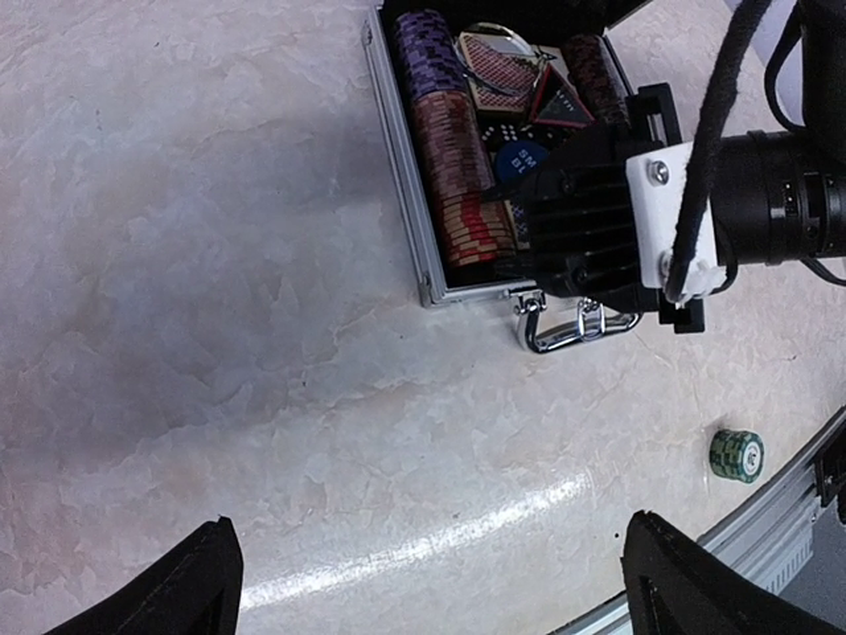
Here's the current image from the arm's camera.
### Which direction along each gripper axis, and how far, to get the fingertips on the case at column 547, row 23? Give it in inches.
3.7 inches right, 6.2 inches up, 12.0 inches forward.

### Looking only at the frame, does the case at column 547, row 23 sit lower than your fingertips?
No.

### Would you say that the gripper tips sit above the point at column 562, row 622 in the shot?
Yes.

